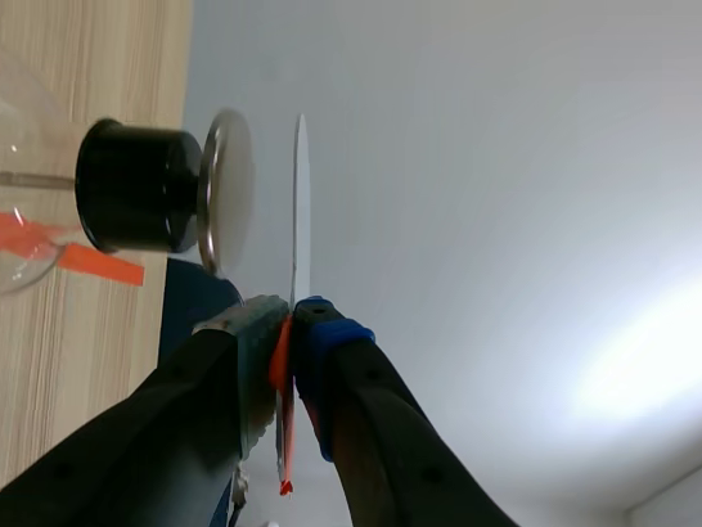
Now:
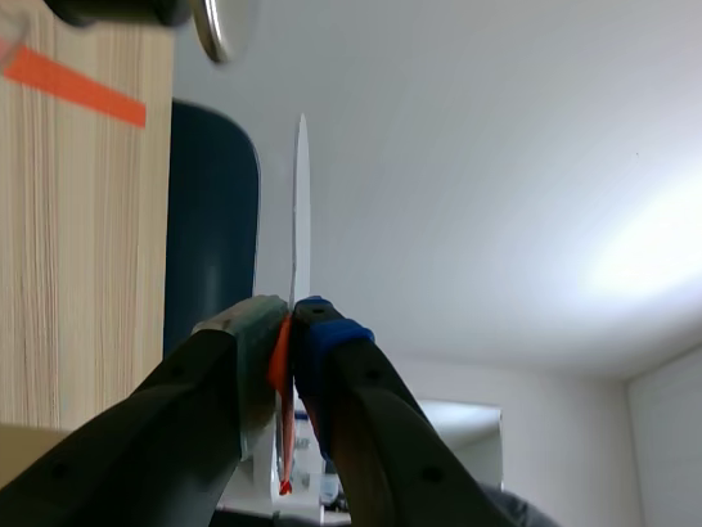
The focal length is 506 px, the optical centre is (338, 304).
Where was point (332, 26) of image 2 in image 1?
[312, 186]
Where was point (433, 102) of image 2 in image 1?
[407, 247]
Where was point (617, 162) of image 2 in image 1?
[581, 294]
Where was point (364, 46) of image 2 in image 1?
[341, 202]
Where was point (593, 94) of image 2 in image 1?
[549, 236]
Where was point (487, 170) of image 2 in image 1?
[462, 305]
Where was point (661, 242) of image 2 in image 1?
[635, 366]
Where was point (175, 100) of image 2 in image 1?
[170, 261]
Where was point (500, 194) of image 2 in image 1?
[476, 327]
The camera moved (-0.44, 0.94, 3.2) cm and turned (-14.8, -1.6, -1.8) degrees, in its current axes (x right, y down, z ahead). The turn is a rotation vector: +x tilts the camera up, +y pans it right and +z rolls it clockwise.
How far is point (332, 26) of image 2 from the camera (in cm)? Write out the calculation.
Match in image 1: (312, 186)
Lens distortion: small
With the camera's turn undone = (312, 186) rotated by (14.8, 1.6, 1.8) degrees = (331, 35)
Disparity in y = 35 - 26 = 9 px, too small to triangulate
Estimated depth: about 98.6 cm
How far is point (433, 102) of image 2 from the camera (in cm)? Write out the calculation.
Match in image 1: (407, 247)
Lens distortion: small
With the camera's turn undone = (407, 247) rotated by (14.8, 1.6, 1.8) degrees = (431, 110)
Disparity in y = 110 - 102 = 8 px, too small to triangulate
Estimated depth: about 114.2 cm
